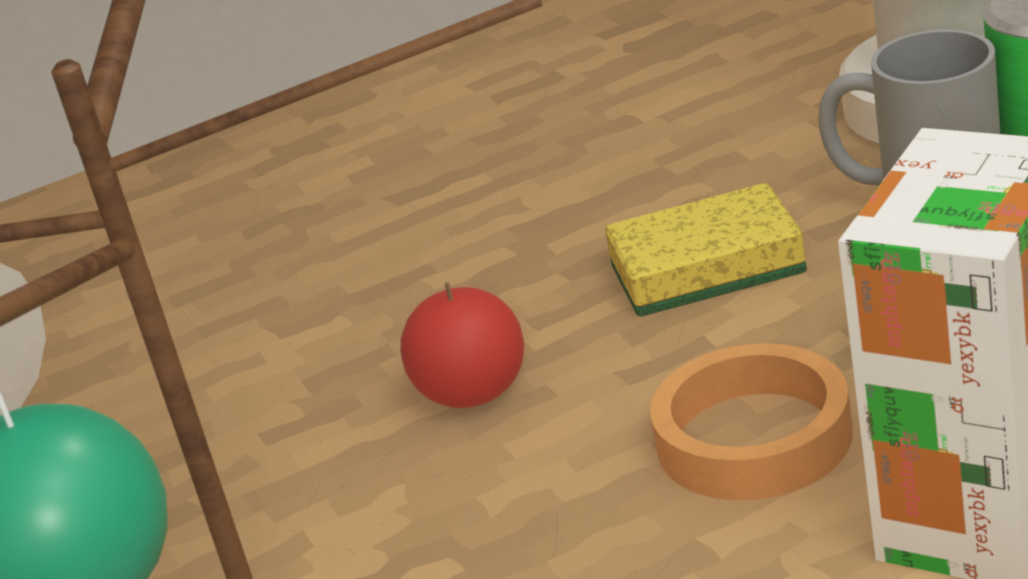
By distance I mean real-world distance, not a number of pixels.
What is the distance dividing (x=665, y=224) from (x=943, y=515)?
0.315 metres

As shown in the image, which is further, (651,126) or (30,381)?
(651,126)

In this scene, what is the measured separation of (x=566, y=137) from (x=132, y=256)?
62.8cm

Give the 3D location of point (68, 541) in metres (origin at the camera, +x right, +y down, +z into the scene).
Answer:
(-0.123, 0.070, 0.528)

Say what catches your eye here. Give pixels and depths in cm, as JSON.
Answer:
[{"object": "sponge", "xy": [705, 249], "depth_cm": 104.8}]

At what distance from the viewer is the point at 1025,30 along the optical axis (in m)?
1.019

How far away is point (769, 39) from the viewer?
52.22 inches

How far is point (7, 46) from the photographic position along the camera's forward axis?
12.537 ft

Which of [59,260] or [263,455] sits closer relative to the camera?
[263,455]

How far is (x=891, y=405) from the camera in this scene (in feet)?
2.601

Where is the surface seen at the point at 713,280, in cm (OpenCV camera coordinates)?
(11.0, -0.5, 105.0)

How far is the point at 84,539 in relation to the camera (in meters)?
0.530

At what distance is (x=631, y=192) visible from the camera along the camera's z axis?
117.6 cm

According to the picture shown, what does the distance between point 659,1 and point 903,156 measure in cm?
63.5

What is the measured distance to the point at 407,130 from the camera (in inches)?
51.66

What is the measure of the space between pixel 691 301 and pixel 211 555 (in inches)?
11.75

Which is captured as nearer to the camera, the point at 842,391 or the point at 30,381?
the point at 30,381

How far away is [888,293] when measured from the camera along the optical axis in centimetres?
76.2
